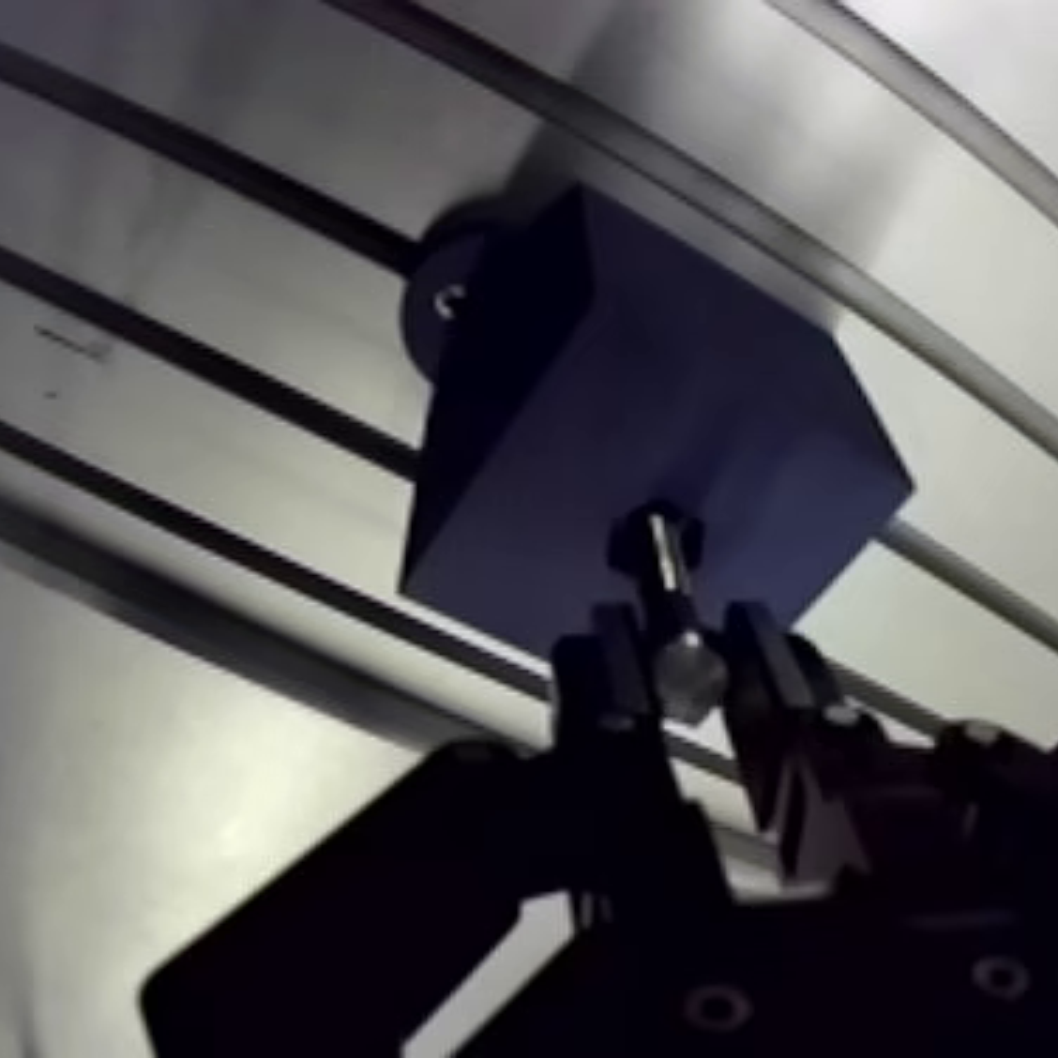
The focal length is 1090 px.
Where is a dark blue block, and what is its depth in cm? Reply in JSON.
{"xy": [642, 386], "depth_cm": 18.8}
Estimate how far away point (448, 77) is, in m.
0.22
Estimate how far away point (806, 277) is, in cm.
24.9
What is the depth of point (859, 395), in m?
0.22
